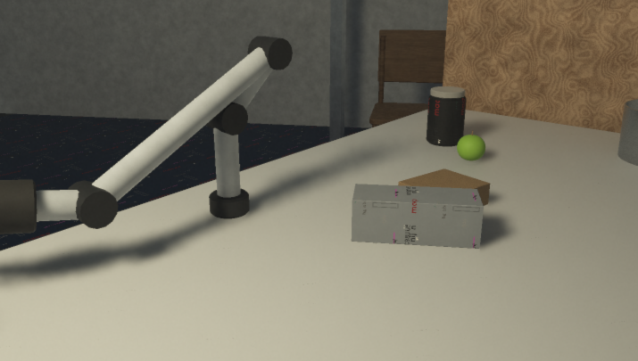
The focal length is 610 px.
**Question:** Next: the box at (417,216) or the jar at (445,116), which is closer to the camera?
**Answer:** The box.

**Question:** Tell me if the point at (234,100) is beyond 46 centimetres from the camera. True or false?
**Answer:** True.

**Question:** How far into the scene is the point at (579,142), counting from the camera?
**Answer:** 149.5 centimetres.

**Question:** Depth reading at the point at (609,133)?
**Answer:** 157.4 centimetres.

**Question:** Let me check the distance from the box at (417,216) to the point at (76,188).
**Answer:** 49.1 centimetres.

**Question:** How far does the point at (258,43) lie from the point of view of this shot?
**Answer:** 102.9 centimetres.

